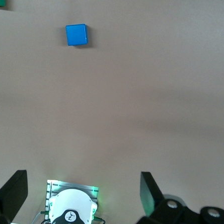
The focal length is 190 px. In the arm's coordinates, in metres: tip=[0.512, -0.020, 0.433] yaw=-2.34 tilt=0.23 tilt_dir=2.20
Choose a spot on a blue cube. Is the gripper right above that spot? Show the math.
Blue cube: at (75, 34)
Spot straight below the gripper: (99, 76)
Gap right in the image ≈ -0.057 m
Gap up in the image ≈ 0.118 m
Image right, in the arm's axes = (cos(yaw), sin(yaw)) = (cos(-2.34), sin(-2.34)) = (-0.696, -0.718)
Image up, in the arm's axes = (-sin(yaw), cos(yaw)) = (0.718, -0.696)
Move = gap right × image right + gap up × image up = -0.057 × (-0.696, -0.718) + 0.118 × (0.718, -0.696) = (0.124, -0.041) m
New position = tip + move = (0.512, -0.020) + (0.124, -0.041) = (0.636, -0.061) m
Distance to move = √(0.124² + (-0.041)²) = 0.131 m
Lined up (within 0.02 m)? 0.131 ≥ 0.02, so no
